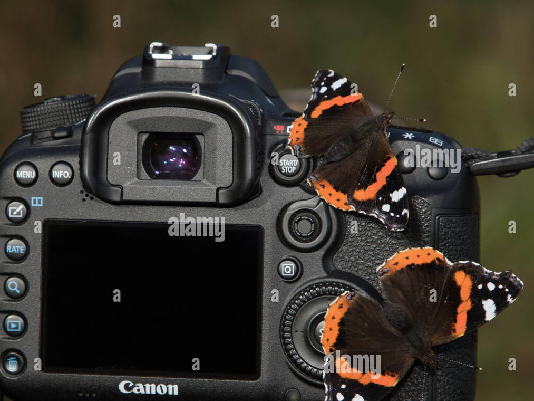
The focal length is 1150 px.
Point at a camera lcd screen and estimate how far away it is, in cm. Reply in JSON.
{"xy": [151, 299], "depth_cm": 33.1}
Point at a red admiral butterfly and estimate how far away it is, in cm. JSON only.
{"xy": [403, 324], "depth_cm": 32.2}
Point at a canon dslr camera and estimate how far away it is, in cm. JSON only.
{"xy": [195, 249], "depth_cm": 32.9}
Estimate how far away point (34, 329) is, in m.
0.34
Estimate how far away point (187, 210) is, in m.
0.33
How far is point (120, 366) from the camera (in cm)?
33.7
